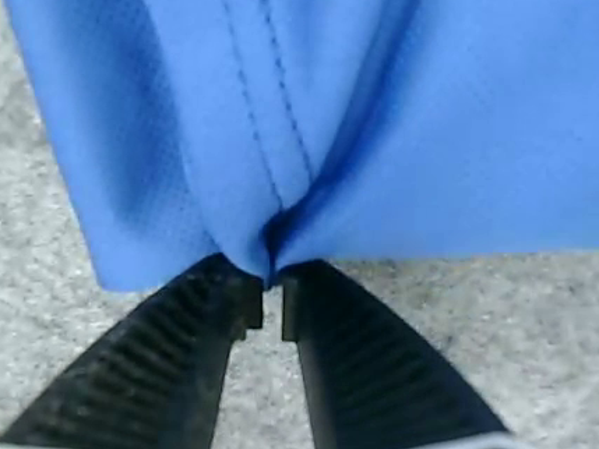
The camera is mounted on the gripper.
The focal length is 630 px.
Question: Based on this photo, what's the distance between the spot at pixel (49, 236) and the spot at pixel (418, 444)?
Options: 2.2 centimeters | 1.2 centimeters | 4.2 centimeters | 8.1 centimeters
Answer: 8.1 centimeters

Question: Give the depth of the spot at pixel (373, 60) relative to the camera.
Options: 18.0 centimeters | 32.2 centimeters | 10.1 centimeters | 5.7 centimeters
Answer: 10.1 centimeters

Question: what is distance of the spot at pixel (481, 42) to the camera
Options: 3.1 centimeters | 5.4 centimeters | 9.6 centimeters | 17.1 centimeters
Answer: 9.6 centimeters

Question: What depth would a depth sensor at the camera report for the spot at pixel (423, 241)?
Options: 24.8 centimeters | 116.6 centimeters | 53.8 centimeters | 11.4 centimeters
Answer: 11.4 centimeters

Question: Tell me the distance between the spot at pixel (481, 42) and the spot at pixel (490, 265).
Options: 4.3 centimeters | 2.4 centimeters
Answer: 4.3 centimeters

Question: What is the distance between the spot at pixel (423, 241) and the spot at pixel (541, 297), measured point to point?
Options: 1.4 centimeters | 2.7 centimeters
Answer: 2.7 centimeters

